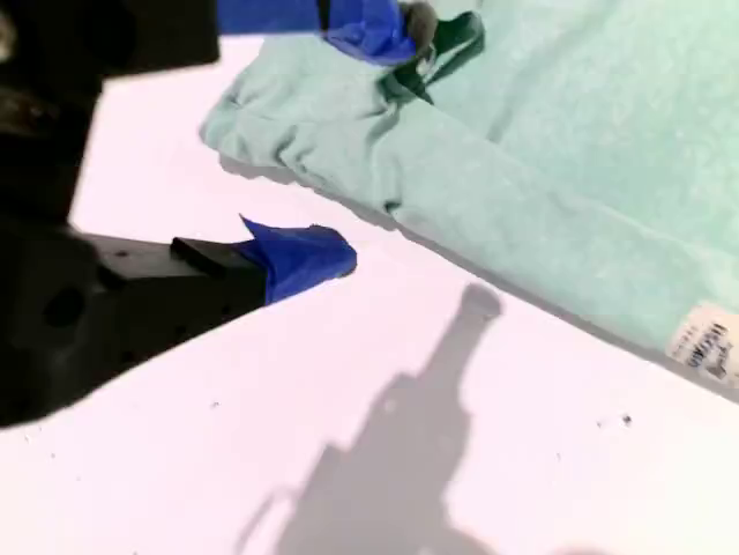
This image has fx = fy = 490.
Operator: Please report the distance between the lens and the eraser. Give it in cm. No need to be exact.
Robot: can't see any eraser
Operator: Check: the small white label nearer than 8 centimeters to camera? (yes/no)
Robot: no
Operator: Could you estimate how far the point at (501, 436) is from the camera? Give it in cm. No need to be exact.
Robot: 16
